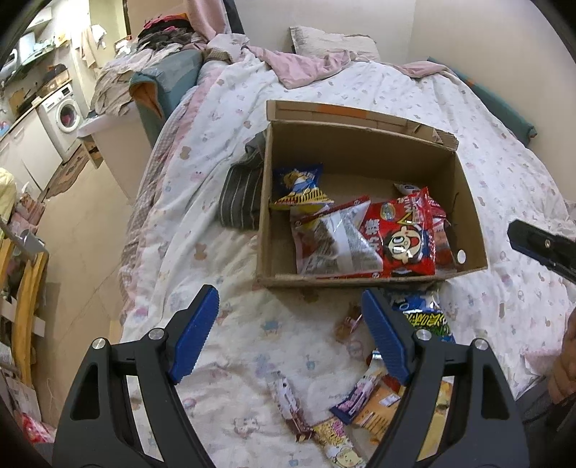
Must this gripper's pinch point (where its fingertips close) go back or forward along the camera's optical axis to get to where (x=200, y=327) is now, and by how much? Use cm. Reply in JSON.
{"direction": "back", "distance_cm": 4.4}

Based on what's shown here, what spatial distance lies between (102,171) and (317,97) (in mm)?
1589

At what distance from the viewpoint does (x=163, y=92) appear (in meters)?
0.330

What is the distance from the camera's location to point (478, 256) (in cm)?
21.1

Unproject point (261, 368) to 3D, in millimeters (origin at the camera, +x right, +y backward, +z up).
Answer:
(-30, -203, -146)

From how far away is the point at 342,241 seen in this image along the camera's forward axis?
221 mm

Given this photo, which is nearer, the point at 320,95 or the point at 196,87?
the point at 196,87

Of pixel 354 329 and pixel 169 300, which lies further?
pixel 169 300

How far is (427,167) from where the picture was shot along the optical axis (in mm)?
296

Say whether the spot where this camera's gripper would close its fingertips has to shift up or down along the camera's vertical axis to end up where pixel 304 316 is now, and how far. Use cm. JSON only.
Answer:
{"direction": "down", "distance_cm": 6.3}

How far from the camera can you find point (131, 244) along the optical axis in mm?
340

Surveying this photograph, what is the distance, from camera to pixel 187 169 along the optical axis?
1.136 feet

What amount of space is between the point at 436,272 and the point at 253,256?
0.256 metres

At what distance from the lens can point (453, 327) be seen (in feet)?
0.739

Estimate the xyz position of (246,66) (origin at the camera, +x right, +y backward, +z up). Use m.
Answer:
(-0.134, -0.549, 0.517)

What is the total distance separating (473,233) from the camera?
0.223 meters

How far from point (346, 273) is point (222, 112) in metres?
0.418

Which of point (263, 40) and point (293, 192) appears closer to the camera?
point (293, 192)

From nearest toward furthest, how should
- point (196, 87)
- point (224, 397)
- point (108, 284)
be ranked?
point (224, 397), point (196, 87), point (108, 284)

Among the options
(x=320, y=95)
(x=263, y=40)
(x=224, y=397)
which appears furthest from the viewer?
(x=263, y=40)

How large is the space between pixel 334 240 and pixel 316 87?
620 millimetres

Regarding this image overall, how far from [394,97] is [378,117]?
0.366 metres

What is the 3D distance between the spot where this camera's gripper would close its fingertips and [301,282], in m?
0.066

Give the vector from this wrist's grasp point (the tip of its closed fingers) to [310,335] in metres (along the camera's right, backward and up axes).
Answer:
(0.023, -0.097, -0.082)

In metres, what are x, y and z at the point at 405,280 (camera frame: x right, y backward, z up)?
(0.112, -0.190, -0.048)

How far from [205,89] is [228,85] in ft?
0.274

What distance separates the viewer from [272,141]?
24.9 centimetres
